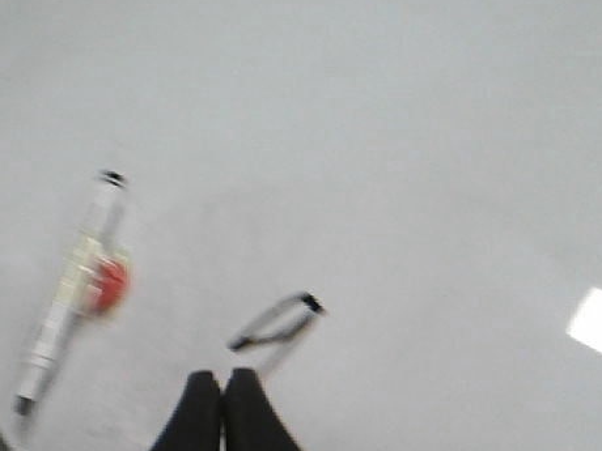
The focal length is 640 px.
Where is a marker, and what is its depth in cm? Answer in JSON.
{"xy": [79, 290], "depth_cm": 34.9}
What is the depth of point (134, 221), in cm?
36.5
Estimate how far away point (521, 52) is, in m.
0.337
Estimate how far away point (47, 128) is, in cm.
44.4
